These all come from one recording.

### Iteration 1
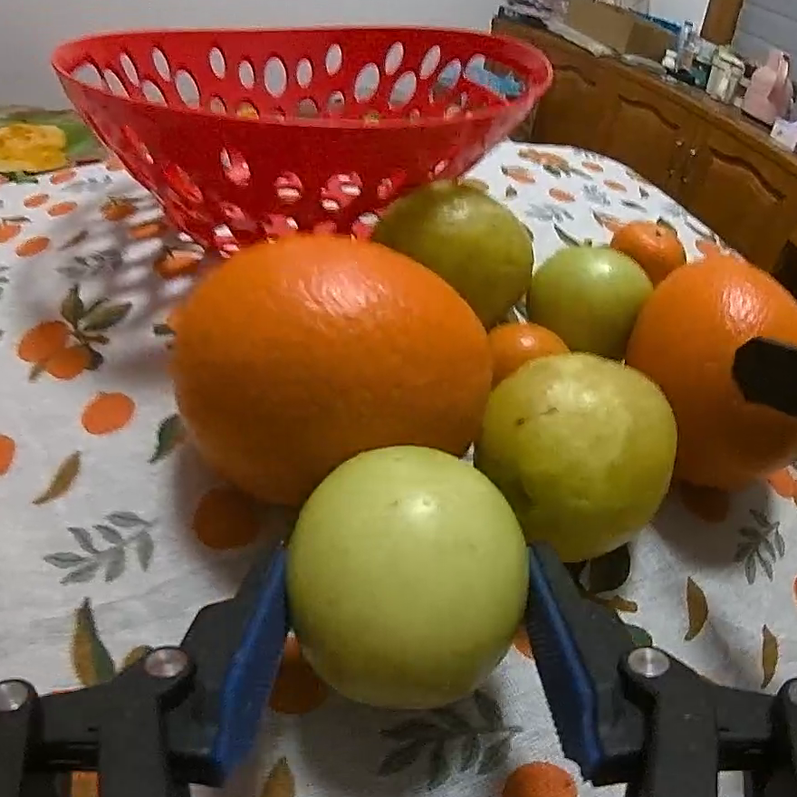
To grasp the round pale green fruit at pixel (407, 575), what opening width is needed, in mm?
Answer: Around 46mm, I'd say.

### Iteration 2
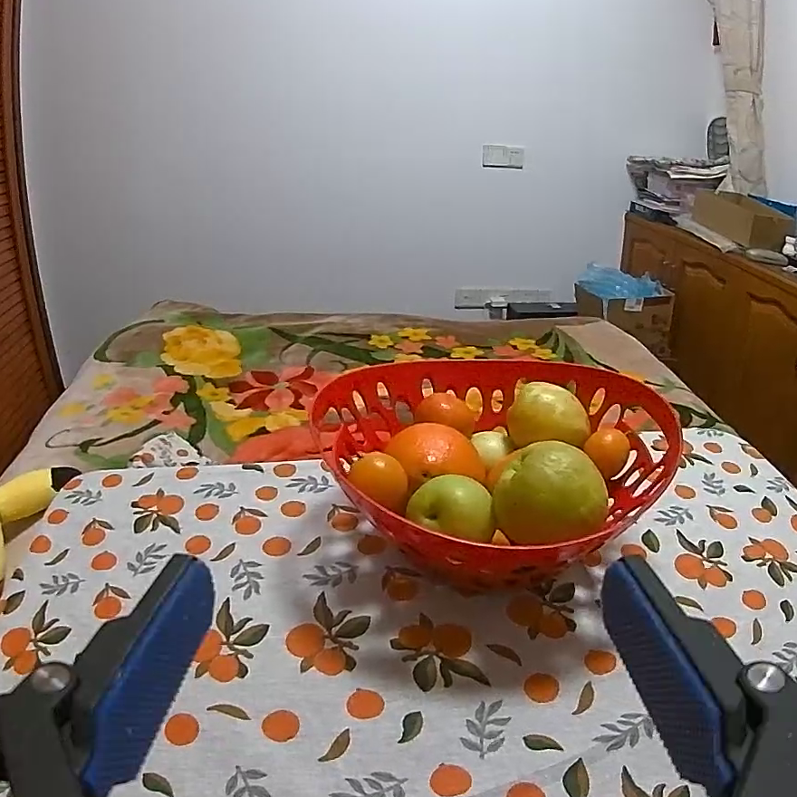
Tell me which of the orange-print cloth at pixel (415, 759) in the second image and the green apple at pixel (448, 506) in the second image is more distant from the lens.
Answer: The green apple is farther.
